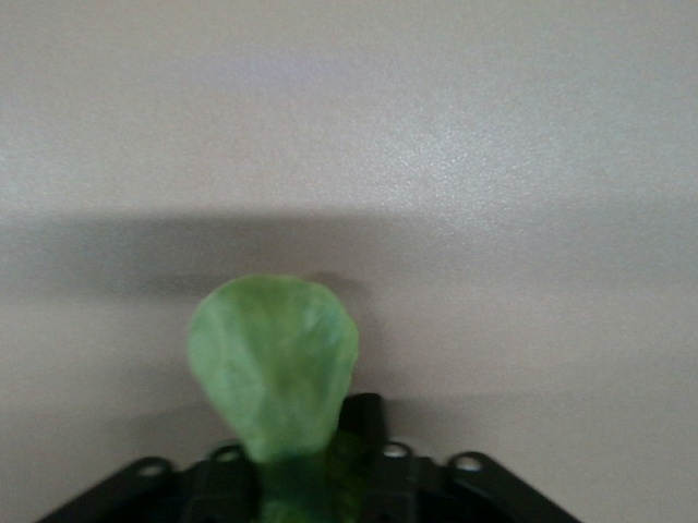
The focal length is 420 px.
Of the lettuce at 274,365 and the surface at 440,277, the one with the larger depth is the surface at 440,277.
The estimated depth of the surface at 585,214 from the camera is 14.9 centimetres.
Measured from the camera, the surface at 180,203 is 14.6 centimetres away.
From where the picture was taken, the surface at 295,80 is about 14.1 centimetres away.
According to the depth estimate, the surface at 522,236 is 15.0 centimetres from the camera.
